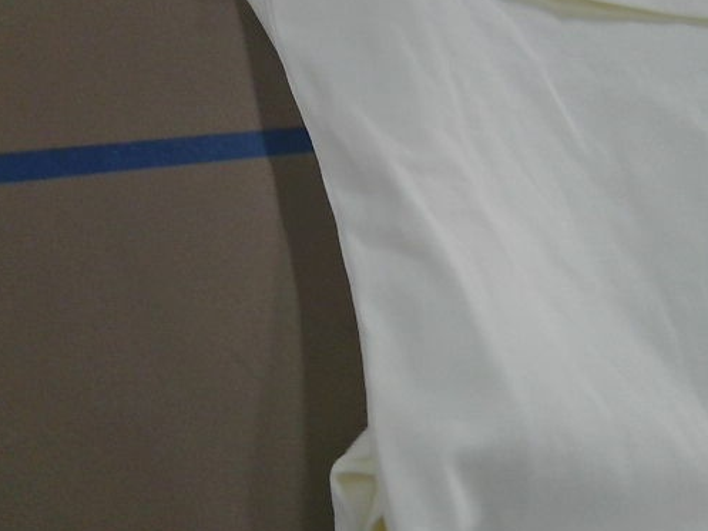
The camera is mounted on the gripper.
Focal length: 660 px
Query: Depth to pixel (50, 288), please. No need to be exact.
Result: around 191mm
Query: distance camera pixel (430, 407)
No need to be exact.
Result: around 175mm
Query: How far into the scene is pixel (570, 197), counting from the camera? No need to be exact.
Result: around 233mm
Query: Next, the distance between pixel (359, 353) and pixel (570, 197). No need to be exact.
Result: around 97mm
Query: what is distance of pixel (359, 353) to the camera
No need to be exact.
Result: around 199mm
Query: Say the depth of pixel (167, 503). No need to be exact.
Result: around 174mm
